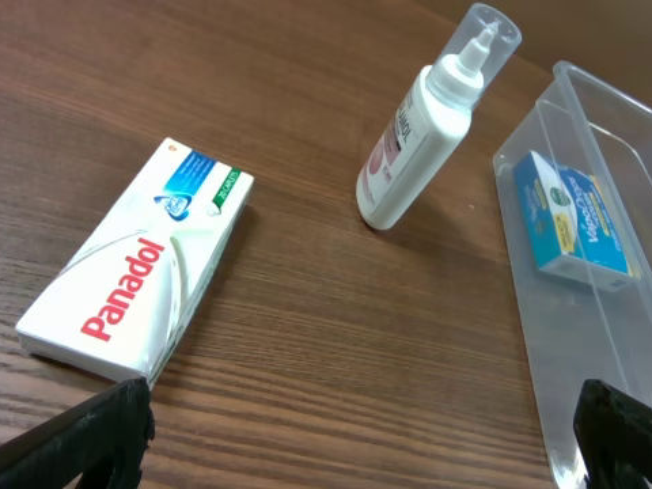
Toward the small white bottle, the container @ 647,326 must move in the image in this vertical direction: up.
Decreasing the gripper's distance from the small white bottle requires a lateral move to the right.
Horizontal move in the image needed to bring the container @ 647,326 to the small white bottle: left.
